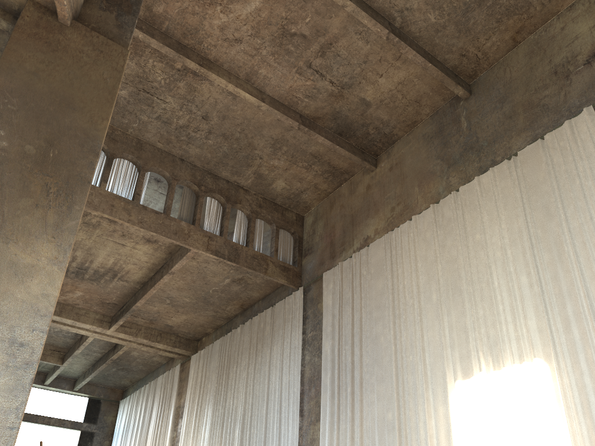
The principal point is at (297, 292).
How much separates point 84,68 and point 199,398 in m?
15.1

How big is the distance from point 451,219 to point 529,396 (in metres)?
4.32

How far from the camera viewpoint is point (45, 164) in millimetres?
4792

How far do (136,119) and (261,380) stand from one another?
26.8 feet

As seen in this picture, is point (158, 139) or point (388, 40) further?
point (158, 139)

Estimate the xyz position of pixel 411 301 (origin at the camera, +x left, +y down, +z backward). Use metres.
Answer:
(-2.52, 0.20, -11.26)

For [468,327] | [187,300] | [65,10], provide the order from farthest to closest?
[187,300] → [468,327] → [65,10]

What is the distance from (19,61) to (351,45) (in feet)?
26.8

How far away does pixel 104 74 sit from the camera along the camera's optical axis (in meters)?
5.58

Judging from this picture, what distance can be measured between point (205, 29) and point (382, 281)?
693 cm

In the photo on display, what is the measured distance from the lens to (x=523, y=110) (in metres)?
10.6

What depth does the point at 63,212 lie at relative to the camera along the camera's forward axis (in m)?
4.72

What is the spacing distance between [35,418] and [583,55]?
26.3 meters

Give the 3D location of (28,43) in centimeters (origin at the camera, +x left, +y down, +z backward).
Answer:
(272, -251, -516)

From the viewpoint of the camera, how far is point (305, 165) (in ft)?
48.7

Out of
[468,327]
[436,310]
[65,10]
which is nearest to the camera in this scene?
[65,10]

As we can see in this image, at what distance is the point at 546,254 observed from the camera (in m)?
8.90

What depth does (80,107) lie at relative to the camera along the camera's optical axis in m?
5.25

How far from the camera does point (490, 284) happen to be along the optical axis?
31.6 feet

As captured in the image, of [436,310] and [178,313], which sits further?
[178,313]

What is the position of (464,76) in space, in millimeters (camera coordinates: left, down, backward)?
(-3925, -5069, -11997)

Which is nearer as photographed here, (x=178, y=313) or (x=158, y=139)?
(x=158, y=139)

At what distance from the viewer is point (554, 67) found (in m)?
10.2
